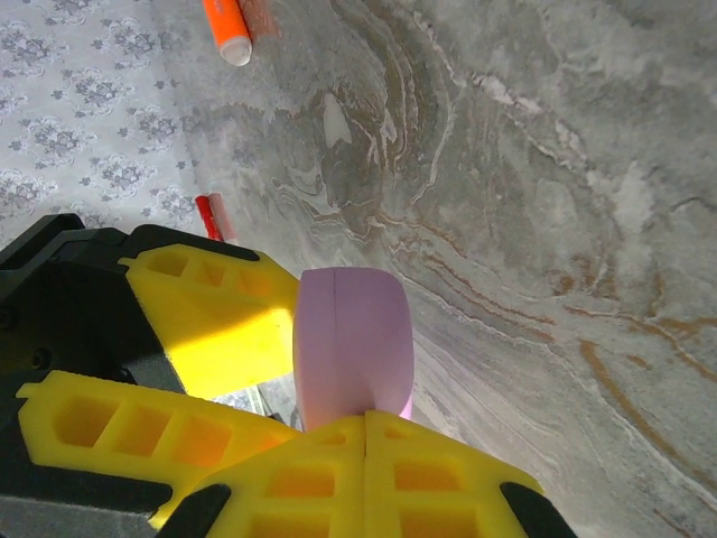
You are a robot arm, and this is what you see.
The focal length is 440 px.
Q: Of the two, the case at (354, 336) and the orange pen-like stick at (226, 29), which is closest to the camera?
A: the case
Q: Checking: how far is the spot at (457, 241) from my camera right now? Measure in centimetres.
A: approximately 10.2 cm
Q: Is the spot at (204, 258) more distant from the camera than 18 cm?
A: no
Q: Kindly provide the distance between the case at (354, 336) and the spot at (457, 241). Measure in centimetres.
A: approximately 3.4 cm
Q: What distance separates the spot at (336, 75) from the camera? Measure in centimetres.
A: approximately 13.7 cm
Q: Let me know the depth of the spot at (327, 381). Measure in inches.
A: approximately 3.6 in
